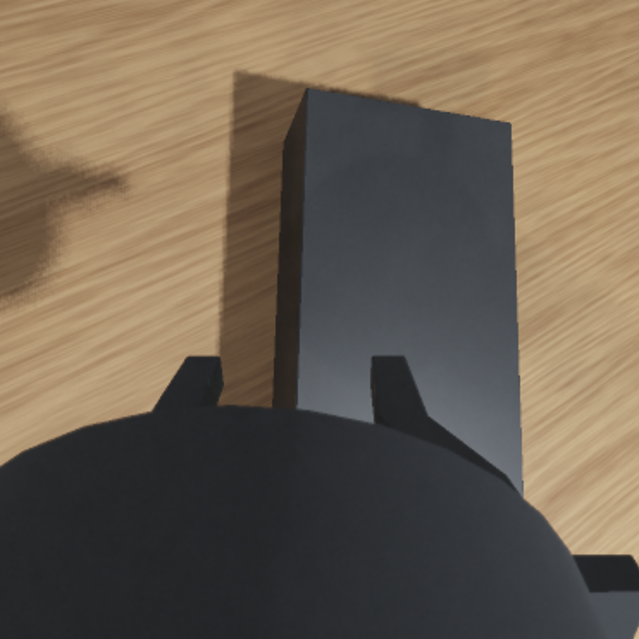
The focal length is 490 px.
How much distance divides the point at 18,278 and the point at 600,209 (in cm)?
39.1

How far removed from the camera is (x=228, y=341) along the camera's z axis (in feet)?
0.94

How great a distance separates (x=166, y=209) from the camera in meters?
0.28

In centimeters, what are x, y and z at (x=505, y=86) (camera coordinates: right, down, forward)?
(14.0, -17.4, 34.4)

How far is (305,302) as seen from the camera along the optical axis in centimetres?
22.7

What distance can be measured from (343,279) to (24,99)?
20.7 centimetres

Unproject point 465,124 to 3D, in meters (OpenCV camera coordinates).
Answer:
(0.080, -0.106, 0.253)

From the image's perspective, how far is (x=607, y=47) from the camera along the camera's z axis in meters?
0.37

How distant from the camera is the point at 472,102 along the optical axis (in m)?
0.34

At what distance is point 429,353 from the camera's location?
24.0 centimetres

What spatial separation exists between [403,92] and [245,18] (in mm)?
115

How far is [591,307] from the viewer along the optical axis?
1.148 feet

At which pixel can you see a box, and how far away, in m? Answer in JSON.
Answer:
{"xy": [400, 266], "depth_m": 0.239}

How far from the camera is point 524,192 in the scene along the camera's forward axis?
342 millimetres
